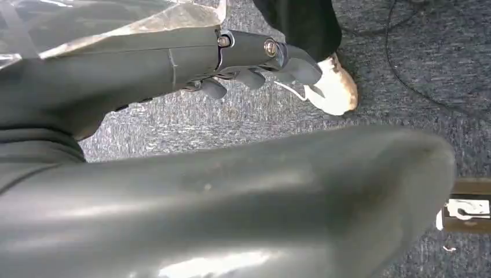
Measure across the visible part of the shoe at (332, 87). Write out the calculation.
True span: about 10.6 cm
Opposite edges: (312, 102), (350, 76)
Span in the image = sqrt((350 - 312)^2 + (102 - 76)^2) = 46 px
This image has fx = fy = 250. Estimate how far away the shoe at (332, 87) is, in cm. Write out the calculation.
Distance = focal length * true span / span in the image = 250 * 10.6 / 46 = 57.6 cm
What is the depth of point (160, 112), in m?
0.833
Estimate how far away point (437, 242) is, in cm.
57.2
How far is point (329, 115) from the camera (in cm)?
65.5
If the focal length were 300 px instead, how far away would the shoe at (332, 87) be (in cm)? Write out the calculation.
Distance = focal length * true span / span in the image = 300 * 10.6 / 46 = 69.1 cm
